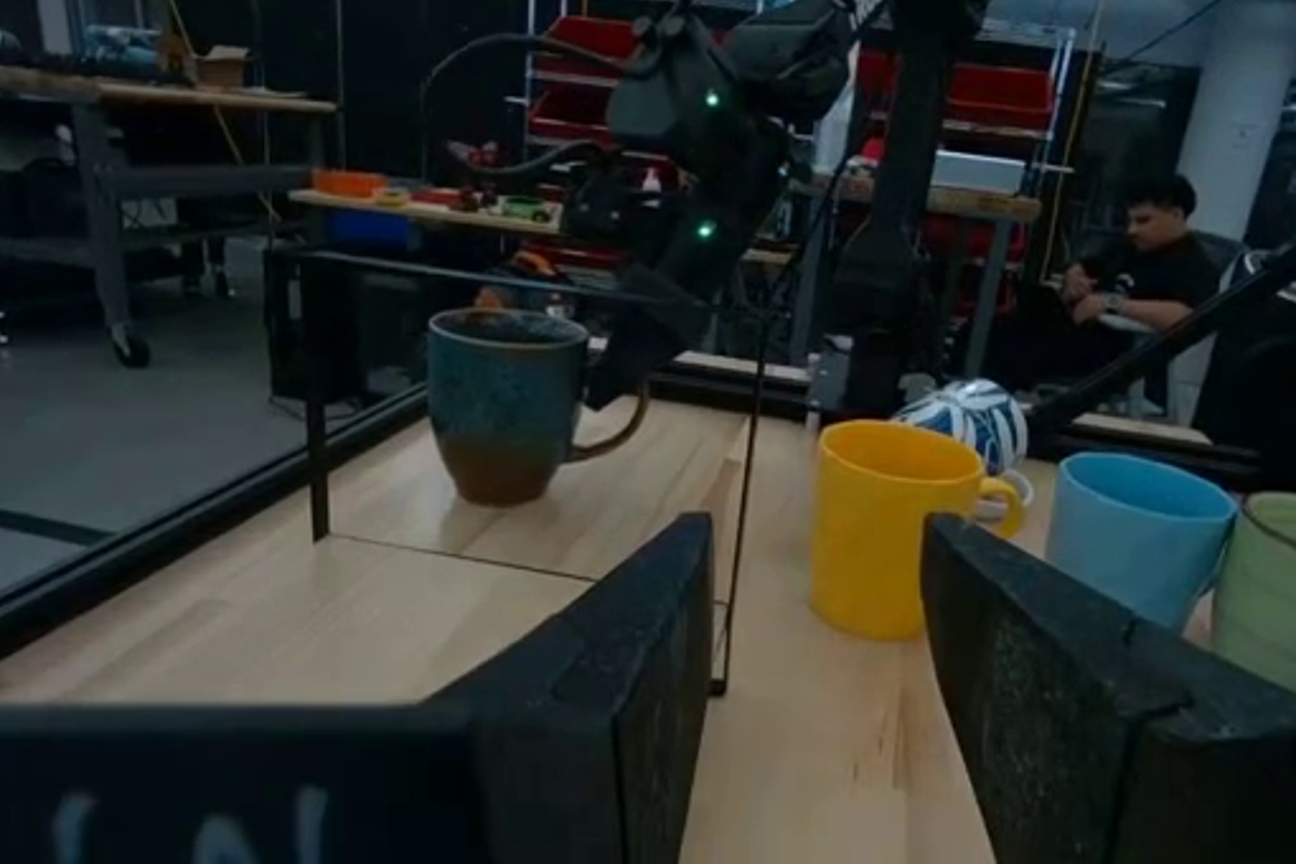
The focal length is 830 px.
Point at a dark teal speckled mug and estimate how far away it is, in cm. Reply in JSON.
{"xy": [504, 402], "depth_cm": 49.2}
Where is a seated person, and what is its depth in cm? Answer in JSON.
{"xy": [1160, 265], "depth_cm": 259.8}
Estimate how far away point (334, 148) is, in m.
4.100
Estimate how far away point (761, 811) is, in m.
0.310
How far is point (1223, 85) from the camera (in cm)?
407.1
